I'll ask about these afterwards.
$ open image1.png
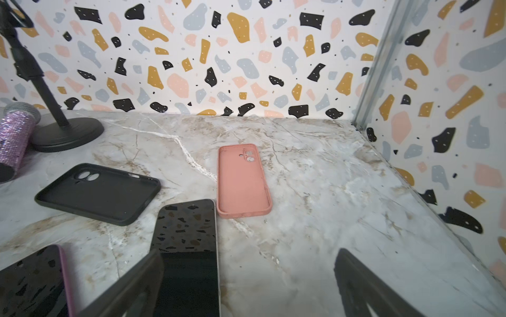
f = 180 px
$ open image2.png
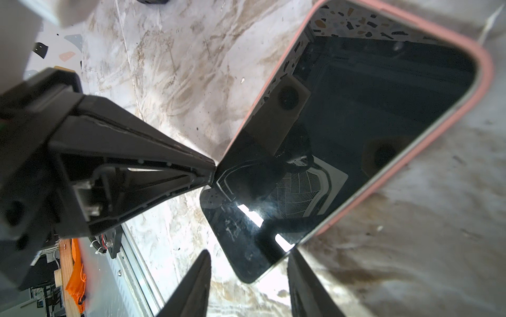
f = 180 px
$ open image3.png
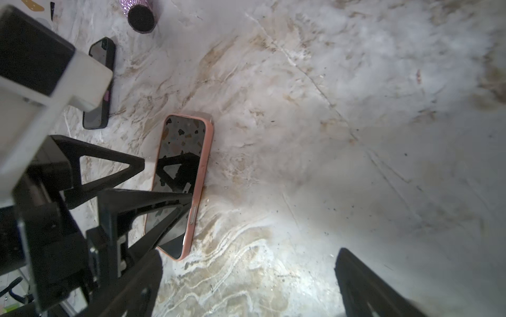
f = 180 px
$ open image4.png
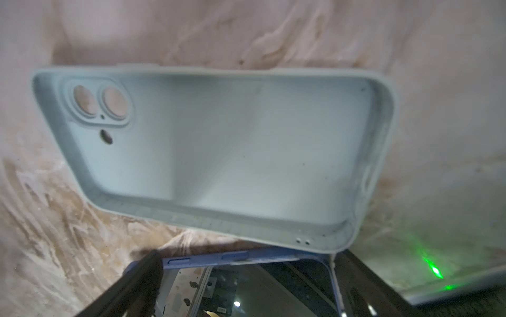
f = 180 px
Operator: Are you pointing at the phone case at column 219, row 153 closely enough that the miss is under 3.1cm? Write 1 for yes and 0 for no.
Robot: 0
